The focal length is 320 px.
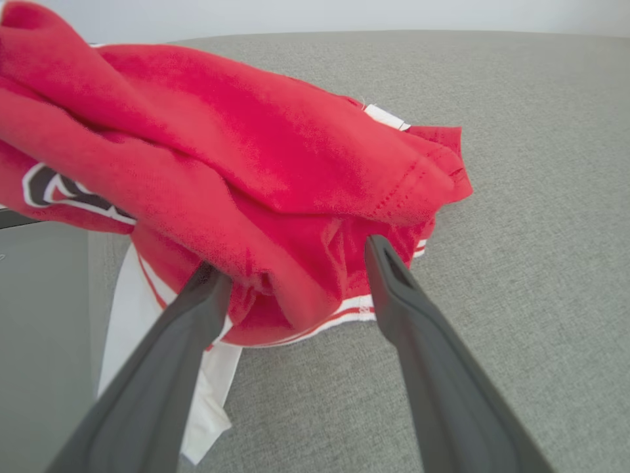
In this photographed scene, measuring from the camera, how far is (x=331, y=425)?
15.2 cm

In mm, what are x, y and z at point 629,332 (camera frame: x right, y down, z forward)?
(193, 59, 212)

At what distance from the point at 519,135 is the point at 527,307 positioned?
16.9 cm

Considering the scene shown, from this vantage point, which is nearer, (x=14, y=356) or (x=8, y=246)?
(x=14, y=356)

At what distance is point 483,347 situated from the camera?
7.39 inches

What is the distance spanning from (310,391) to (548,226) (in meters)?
0.207

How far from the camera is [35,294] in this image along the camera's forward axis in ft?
1.432

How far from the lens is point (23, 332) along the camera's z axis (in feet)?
1.341

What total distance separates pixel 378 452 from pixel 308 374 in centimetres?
4.5

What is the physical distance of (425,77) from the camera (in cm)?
31.6

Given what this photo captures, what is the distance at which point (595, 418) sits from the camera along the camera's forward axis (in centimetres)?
17.9

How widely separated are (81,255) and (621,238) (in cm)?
64.0

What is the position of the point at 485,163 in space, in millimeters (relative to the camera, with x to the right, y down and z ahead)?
(134, -57, 270)

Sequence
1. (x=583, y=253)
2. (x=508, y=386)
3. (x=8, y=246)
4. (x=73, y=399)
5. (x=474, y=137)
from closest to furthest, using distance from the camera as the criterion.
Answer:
(x=508, y=386)
(x=583, y=253)
(x=474, y=137)
(x=73, y=399)
(x=8, y=246)

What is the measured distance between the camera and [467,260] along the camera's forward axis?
216 millimetres

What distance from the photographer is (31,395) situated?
0.378 meters

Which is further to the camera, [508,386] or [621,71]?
[621,71]
